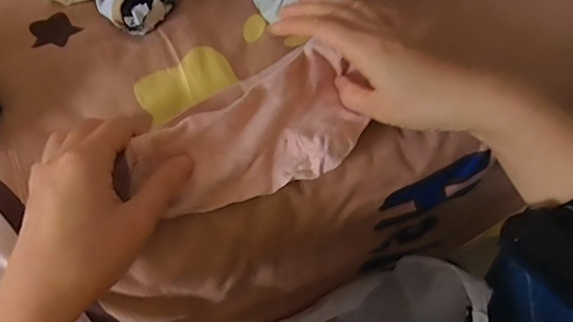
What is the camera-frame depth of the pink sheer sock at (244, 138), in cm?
32.1
